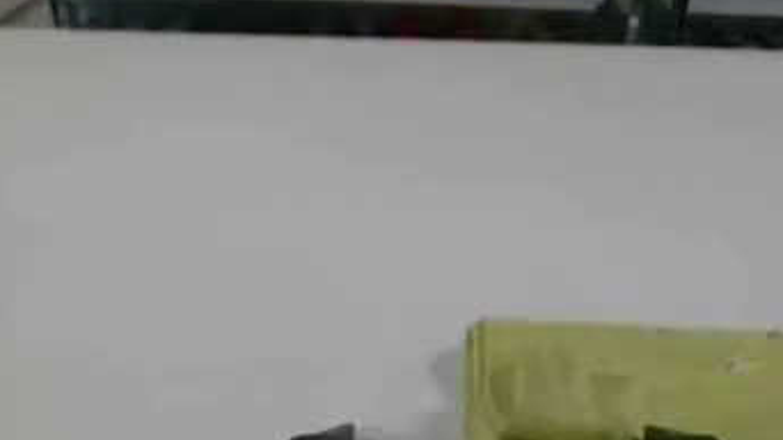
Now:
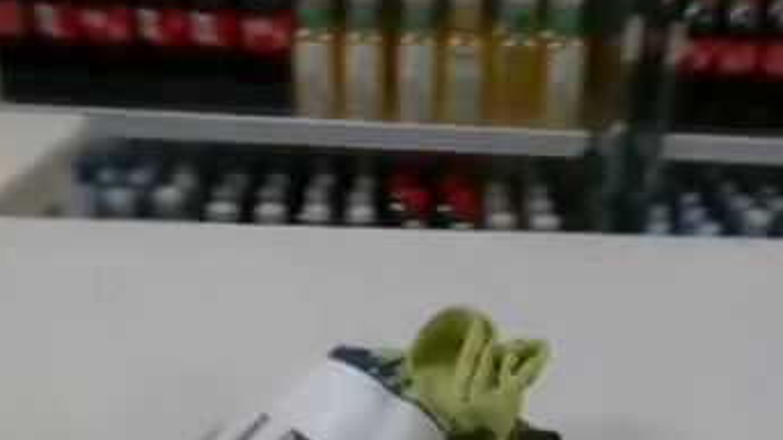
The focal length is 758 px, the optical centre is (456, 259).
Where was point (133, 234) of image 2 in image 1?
[122, 43]
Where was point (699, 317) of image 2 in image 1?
[761, 117]
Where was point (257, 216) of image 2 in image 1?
hidden
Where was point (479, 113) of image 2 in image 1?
out of view
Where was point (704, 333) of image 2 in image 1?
[768, 131]
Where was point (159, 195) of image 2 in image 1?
hidden
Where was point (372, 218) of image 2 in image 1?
hidden
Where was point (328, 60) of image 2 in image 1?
out of view
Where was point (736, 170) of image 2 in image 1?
[758, 33]
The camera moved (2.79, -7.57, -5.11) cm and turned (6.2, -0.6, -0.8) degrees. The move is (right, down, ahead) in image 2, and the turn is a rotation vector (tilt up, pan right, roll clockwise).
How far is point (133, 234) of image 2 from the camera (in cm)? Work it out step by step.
In image 1: (122, 43)
Lens distortion: small
Corrected for the turn = (122, 43) rotated by (-6.2, 0.6, 0.8) degrees = (142, 126)
Shift in y = 126 - 234 = -108 px
Pixels from centre = 126 - 259 = -133 px
Depth = (focal length * move down - pixels from centre * move ahead) / shift = (758 * (-7.57) - (-133) * (-5.11)) / (-108) = (-5738.06 - 679.63) / (-108) = -6417.69 / (-108) = 59.4 cm
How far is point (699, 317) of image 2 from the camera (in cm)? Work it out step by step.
In image 1: (761, 117)
Lens distortion: small
Corrected for the turn = (761, 117) rotated by (-6.2, 0.6, 0.8) degrees = (767, 204)
Shift in y = 204 - 317 = -113 px
Pixels from centre = 204 - 259 = -55 px
Depth = (focal length * move down - pixels from centre * move ahead) / shift = (758 * (-7.57) - (-55) * (-5.11)) / (-113) = (-5738.06 - 281.05) / (-113) = -6019.11 / (-113) = 53.3 cm
